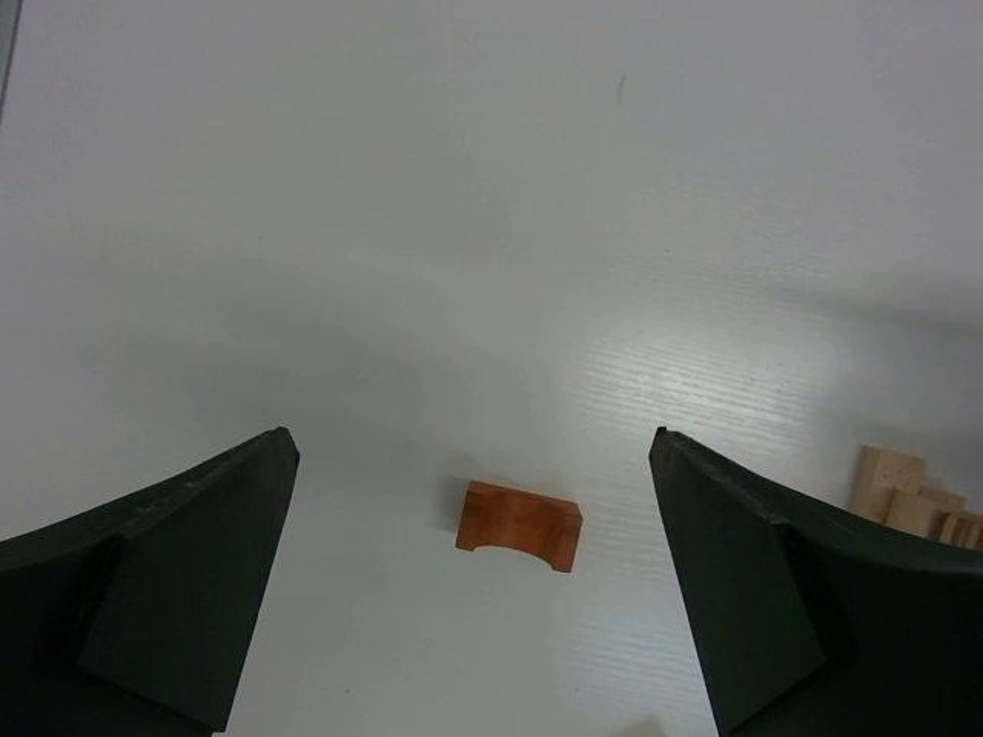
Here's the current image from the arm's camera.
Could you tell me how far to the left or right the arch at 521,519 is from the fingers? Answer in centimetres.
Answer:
Right by 2.0 centimetres
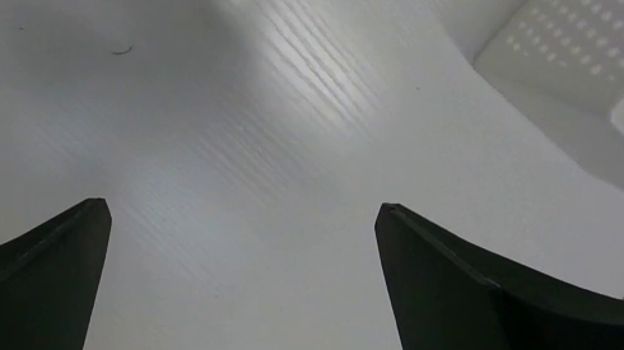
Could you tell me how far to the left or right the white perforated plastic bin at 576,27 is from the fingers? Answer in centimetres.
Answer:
Right by 15.3 centimetres
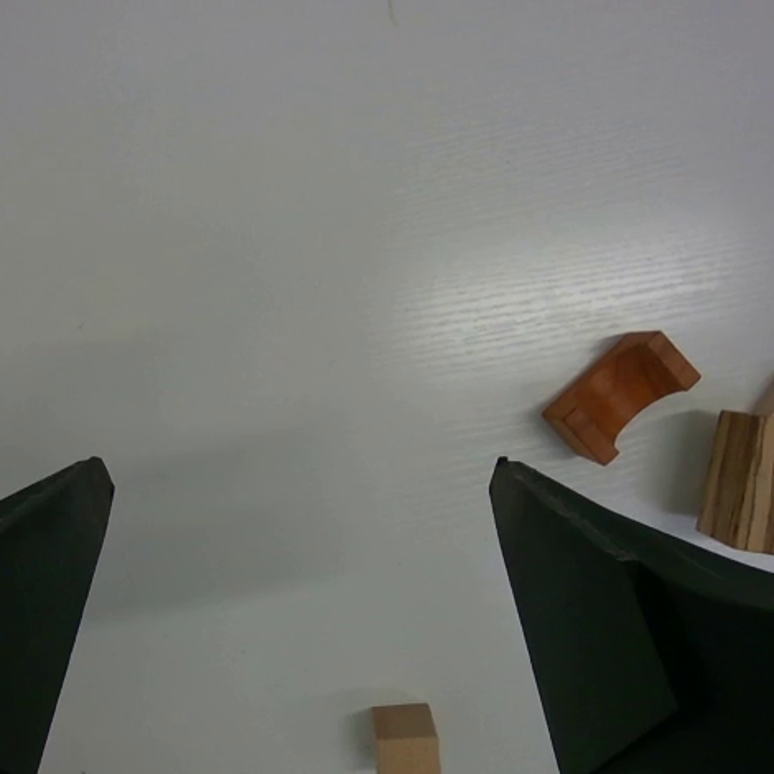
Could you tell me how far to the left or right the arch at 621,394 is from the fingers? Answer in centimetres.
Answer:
Right by 14.5 centimetres
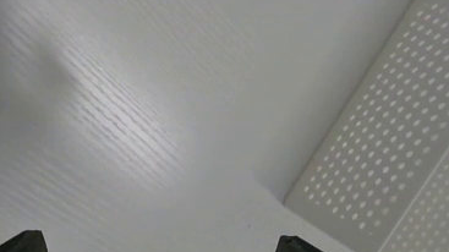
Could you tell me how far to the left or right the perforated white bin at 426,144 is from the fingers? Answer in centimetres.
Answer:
Right by 16.9 centimetres
